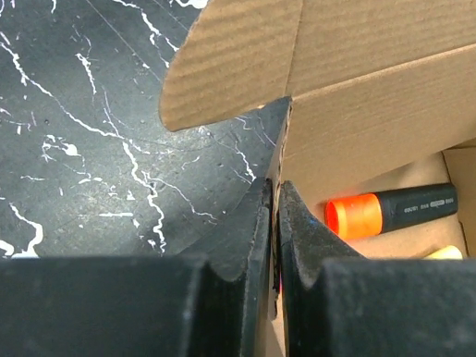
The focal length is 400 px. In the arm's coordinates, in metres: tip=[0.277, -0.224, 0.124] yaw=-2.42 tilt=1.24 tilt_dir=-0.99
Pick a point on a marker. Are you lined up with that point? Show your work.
Marker: pixel (362, 215)
Where the gripper would land if lowered straight down: (209, 222)
Error right in the picture ~ 0.090 m
Error up in the picture ~ 0.005 m
Picture right, in the arm's axes = (cos(yaw), sin(yaw)) = (cos(-2.42), sin(-2.42)) = (-0.751, -0.661)
Picture up, in the arm's axes = (-sin(yaw), cos(yaw)) = (0.661, -0.751)
Move = error right * picture right + error up * picture up = 0.090 * (-0.751, -0.661) + 0.005 * (0.661, -0.751) = (-0.064, -0.063) m
New position = tip + move = (0.277, -0.224) + (-0.064, -0.063) = (0.213, -0.287) m
Length of the move = sqrt((-0.064)**2 + (-0.063)**2) = 0.090 m
Lined up (within 0.02 m)? 0.090 >= 0.02, so no
